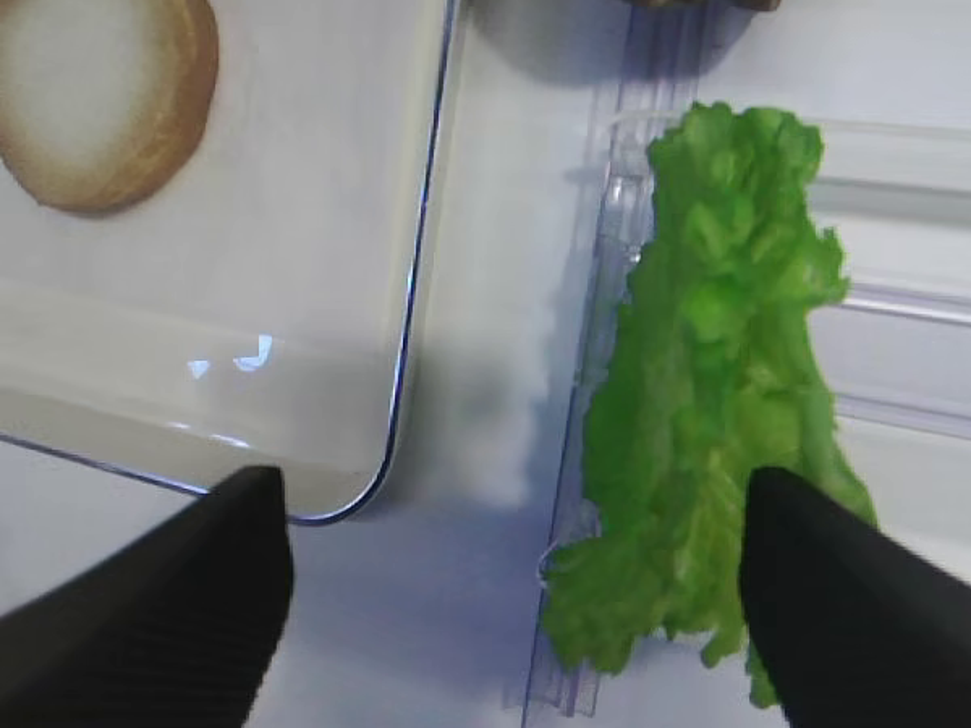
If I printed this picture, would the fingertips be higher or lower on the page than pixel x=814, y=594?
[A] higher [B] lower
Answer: [A] higher
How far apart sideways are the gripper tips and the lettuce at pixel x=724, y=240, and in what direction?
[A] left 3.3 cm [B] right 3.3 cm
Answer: [B] right 3.3 cm
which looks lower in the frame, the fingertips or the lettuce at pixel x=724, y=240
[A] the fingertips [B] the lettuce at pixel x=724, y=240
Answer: [A] the fingertips
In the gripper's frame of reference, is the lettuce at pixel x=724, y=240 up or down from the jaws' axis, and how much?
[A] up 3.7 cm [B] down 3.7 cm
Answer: [A] up 3.7 cm
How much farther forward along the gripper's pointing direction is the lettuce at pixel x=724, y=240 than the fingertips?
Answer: 1.9 cm
